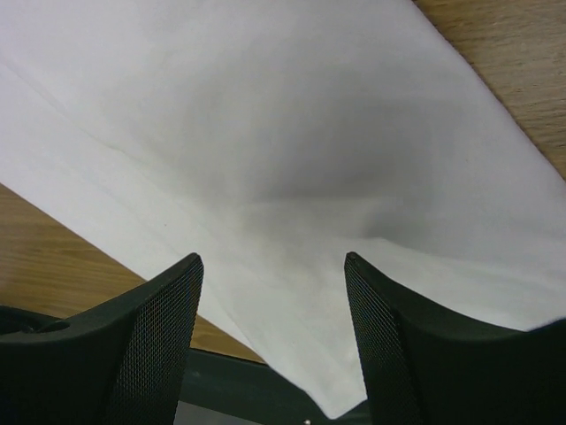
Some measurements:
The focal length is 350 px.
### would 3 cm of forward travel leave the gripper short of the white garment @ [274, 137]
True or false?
True

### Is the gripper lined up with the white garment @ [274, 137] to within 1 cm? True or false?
False

